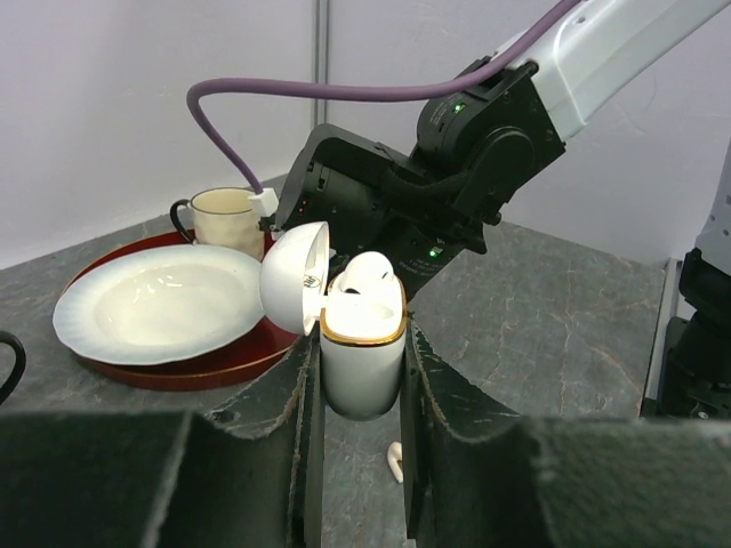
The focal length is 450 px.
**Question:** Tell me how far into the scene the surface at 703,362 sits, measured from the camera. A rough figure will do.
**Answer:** 45 cm

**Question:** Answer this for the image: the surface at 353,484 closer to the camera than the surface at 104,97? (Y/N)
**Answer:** Y

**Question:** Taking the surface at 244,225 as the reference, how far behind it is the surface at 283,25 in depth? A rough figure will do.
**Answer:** 28 cm

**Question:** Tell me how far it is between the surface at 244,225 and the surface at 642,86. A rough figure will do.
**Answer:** 60 cm

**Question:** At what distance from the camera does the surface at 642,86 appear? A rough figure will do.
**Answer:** 65 cm

